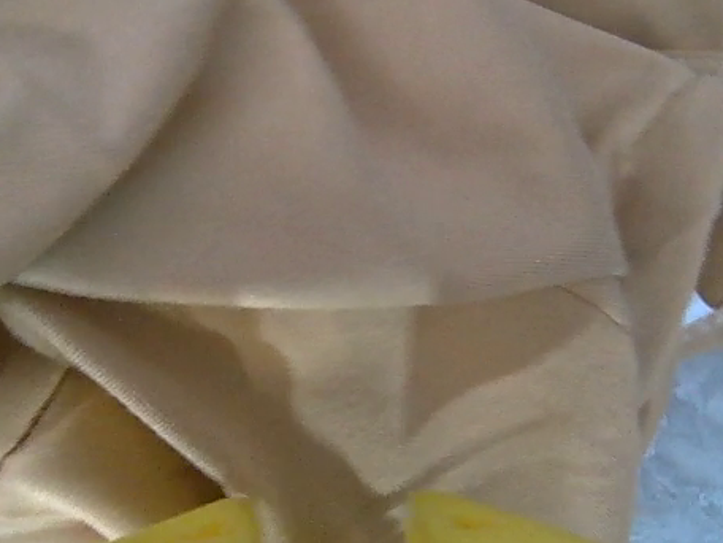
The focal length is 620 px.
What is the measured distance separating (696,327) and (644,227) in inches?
1.13

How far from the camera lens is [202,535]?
71 mm

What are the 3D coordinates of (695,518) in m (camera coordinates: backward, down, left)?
(-0.146, 0.058, -0.078)

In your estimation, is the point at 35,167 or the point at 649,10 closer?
the point at 35,167

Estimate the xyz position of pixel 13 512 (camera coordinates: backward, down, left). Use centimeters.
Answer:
(-8.2, 3.3, 4.8)

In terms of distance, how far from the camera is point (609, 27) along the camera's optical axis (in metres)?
0.12

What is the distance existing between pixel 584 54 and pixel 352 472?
8.3cm

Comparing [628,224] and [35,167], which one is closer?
[35,167]

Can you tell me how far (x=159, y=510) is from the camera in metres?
0.09

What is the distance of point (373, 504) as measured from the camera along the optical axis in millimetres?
97

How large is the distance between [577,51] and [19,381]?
10.6 cm

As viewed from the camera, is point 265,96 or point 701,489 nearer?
point 265,96

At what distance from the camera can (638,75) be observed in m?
0.12

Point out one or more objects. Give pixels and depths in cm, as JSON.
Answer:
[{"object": "t-shirt", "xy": [297, 146], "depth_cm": 7.9}]

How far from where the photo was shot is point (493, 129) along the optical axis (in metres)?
0.09

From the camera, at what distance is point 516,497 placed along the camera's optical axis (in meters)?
0.10

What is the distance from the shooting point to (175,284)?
2.84 inches
